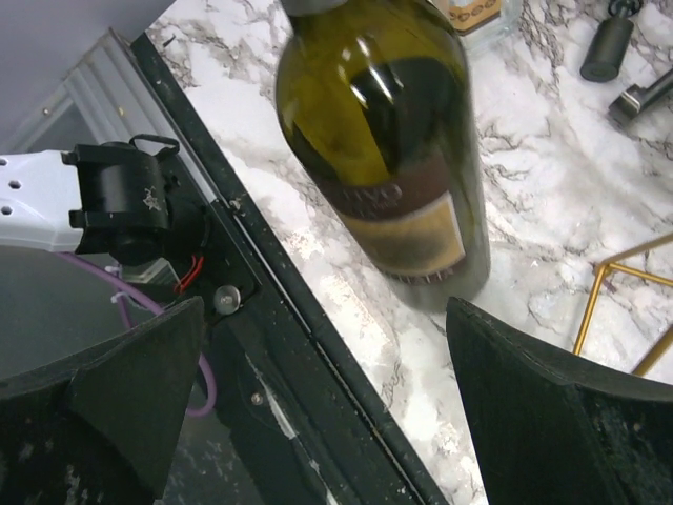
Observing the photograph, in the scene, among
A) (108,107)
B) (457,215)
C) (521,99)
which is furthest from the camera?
(108,107)

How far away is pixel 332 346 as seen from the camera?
385 millimetres

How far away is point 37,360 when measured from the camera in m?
0.485

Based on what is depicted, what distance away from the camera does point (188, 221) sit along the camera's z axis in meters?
0.397

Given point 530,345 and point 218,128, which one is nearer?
point 530,345

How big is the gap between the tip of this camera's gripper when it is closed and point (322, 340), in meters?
0.248

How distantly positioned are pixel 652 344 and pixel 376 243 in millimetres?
262

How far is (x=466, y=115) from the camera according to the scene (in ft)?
0.476

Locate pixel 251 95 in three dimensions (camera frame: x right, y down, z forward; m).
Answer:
(-0.094, -0.172, 0.439)

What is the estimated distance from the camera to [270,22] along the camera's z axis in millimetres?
443

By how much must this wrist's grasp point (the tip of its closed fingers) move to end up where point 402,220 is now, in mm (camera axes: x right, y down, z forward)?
(31, -33, 15)

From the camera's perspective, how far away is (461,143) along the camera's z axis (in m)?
0.149

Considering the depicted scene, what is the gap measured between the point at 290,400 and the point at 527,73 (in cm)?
36.4

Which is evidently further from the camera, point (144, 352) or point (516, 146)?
point (516, 146)

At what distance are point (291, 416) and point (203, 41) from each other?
0.419m

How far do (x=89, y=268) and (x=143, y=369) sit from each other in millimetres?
264

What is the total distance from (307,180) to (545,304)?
242 millimetres

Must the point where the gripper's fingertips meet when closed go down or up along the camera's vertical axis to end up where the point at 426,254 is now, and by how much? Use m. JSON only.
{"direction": "up", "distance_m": 0.020}

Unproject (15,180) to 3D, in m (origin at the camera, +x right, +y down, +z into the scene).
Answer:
(-0.214, -0.050, 0.269)

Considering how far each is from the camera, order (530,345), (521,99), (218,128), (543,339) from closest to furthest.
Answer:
1. (530,345)
2. (543,339)
3. (521,99)
4. (218,128)

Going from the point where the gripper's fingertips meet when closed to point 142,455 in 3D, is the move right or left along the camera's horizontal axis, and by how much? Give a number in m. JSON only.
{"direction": "left", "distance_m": 0.044}

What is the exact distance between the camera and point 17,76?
489mm

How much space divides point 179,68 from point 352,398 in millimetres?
411

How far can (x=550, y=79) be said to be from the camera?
1.150 ft

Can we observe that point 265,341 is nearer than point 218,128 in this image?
Yes

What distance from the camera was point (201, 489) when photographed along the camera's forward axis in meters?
0.403

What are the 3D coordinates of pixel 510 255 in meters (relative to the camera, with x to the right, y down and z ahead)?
(0.143, 0.000, 0.345)
